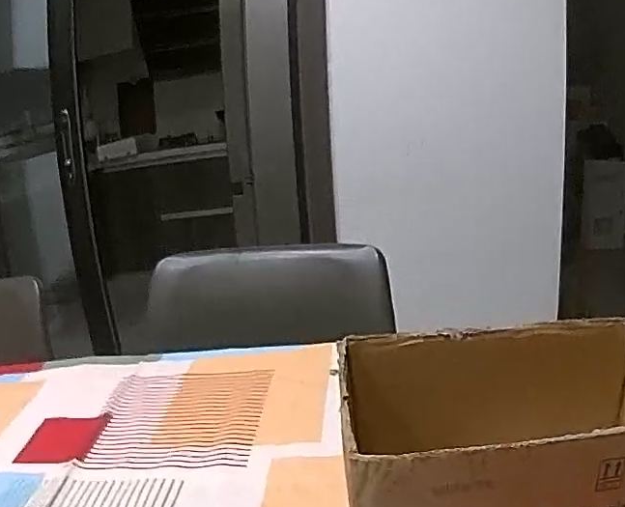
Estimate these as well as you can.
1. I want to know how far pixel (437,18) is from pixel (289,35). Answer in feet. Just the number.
1.2
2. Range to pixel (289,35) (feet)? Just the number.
4.9
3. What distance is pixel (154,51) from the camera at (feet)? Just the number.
12.2
